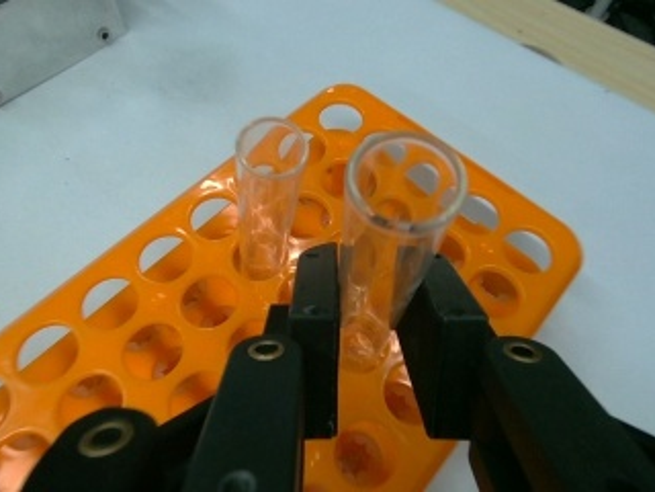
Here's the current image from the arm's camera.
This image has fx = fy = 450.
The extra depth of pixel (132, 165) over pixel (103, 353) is 3.7 inches.
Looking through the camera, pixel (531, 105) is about 10.2 inches away.
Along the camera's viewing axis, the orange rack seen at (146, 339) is 5.5 inches out.
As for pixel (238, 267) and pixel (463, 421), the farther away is pixel (238, 267).
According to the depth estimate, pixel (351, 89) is 7.5 inches from the camera.
